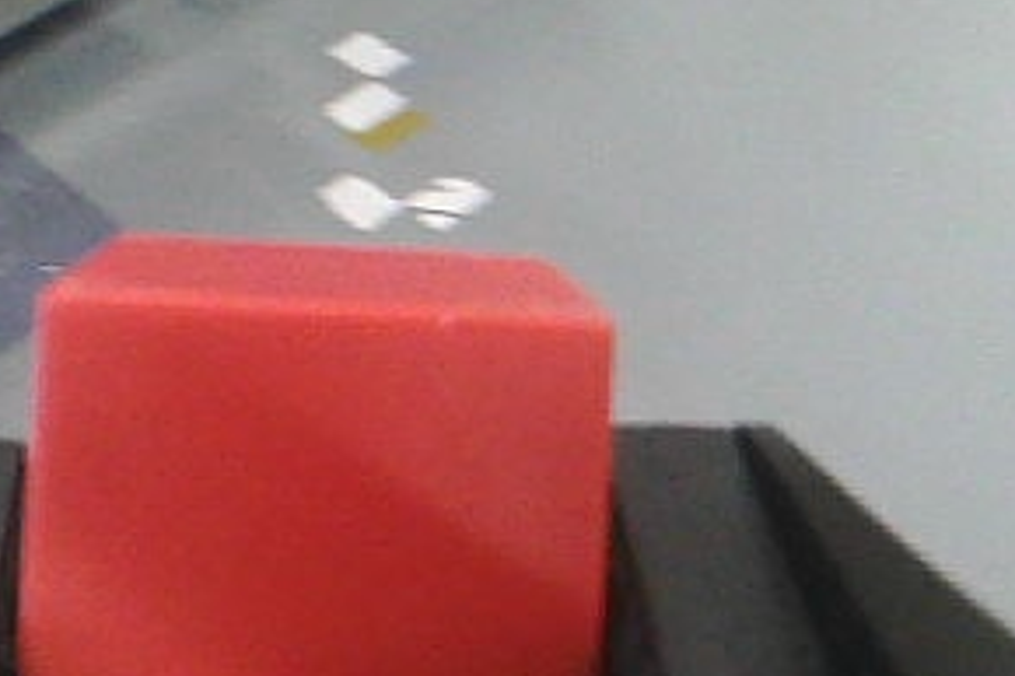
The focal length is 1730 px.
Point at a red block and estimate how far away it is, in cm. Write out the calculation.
Position in the image: (316, 611)
Edges: (26, 548), (603, 579)
Size in the image = √((603 - 26)² + (579 - 548)²) = 578 px
Physical size ≈ 3.4 cm
Depth = focal length · physical size / size in the image = 1730 · 3.4 / 578 = 10.2 cm
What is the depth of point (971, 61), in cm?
161.7
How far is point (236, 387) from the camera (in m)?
0.101
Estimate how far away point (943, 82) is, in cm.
161.4
